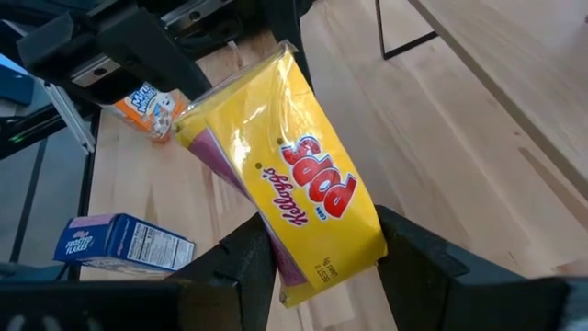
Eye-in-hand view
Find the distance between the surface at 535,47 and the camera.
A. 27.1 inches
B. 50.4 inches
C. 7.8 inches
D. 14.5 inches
C

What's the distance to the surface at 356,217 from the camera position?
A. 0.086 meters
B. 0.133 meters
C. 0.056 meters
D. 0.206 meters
A

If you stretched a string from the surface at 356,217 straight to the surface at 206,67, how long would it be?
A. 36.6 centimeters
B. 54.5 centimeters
B

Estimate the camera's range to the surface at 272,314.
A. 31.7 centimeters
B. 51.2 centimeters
A

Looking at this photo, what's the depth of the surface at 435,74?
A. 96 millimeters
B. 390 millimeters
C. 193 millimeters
B

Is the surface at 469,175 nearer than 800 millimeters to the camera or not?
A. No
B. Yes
B

